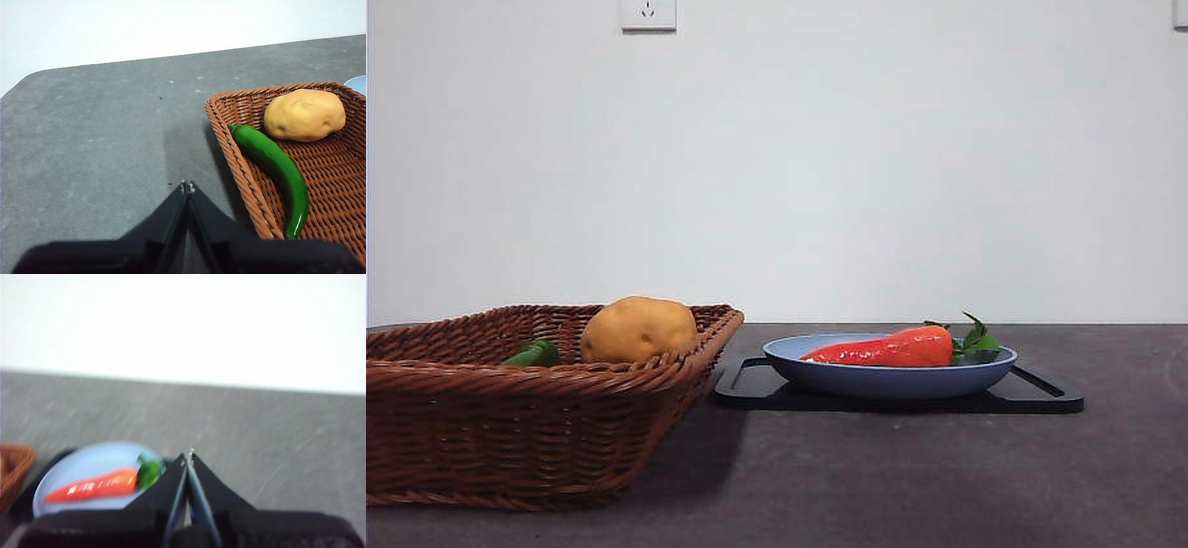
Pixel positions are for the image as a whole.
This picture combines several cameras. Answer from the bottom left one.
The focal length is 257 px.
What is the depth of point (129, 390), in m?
0.767
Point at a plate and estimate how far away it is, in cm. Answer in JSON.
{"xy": [85, 465], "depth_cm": 46.7}
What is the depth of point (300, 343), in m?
0.712
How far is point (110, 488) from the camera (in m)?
0.401
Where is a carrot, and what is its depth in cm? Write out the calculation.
Position in the image: (94, 484)
Endpoints: (53, 490), (137, 479)
Size in pixels = sqrt((137 - 53)**2 + (490 - 479)**2) = 85 px
Physical size ~ 12.8 cm
Distance from the camera = focal length * physical size / size in pixels = 257 * 12.8 / 85 = 38.7 cm
